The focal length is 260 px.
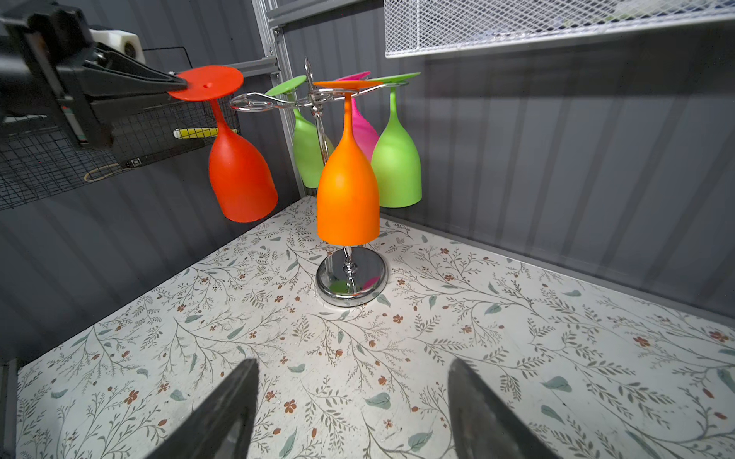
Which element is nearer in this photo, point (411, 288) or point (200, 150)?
point (411, 288)

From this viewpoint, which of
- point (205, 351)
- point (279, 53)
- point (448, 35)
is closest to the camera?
point (448, 35)

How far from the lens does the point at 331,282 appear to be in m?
0.503

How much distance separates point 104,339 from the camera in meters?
0.473

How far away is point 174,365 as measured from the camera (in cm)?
41.5

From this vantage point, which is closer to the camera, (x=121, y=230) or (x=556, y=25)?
(x=556, y=25)

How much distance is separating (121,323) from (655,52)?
3.096 feet

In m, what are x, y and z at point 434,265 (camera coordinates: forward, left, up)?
(0.542, -0.135, -0.068)

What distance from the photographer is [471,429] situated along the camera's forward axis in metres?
0.081

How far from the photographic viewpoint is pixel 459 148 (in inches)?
21.14

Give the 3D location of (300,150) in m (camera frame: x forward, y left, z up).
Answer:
(0.463, 0.122, 0.134)

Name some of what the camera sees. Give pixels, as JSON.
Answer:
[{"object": "red wine glass", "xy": [240, 175]}, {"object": "orange glass", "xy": [348, 186]}, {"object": "chrome wine glass rack", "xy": [351, 279]}]

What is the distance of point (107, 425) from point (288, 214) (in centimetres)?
54.1

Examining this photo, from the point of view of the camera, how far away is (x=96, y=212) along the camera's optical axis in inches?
19.62

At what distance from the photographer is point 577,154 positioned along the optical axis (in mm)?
428

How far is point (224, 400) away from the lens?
0.072m

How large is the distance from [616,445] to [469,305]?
0.206m

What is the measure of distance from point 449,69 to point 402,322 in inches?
16.97
